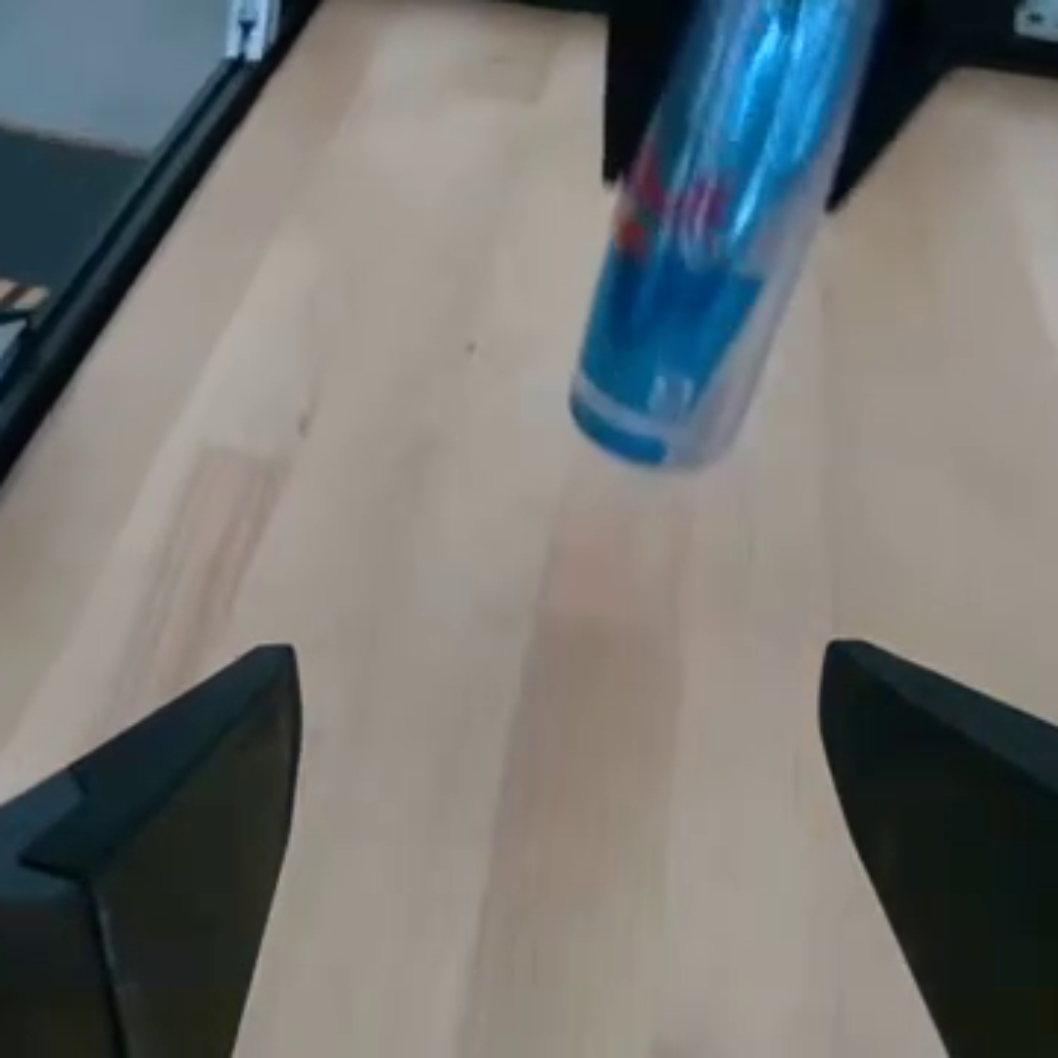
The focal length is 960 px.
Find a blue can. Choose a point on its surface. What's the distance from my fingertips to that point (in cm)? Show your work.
Where the fingertips would meet: pixel (562, 693), depth ≈ 10.9 cm
Blue can: pixel (730, 174), depth ≈ 22.1 cm
Ahead = object depth - fingertip depth = 22.1 - 10.9 = 11.2 cm
Right of the fingertips ≈ 5.0 cm
Down from the fingertips ≈ -10.1 cm
Distance = √(ahead² + right² + down²) = √(11.2² + 5.0² + (-10.1)²) = 15.9 cm
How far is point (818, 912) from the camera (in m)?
0.249
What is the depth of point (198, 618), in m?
0.297
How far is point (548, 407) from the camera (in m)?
0.357
